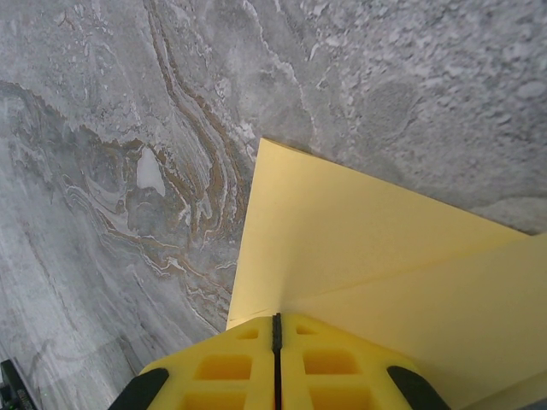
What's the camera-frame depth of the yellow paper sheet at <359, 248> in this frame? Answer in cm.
7.7 cm.
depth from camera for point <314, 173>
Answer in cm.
8.1 cm.
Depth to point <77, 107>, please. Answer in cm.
17.0 cm.
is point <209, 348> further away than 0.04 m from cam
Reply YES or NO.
YES.
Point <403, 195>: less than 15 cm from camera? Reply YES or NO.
YES.
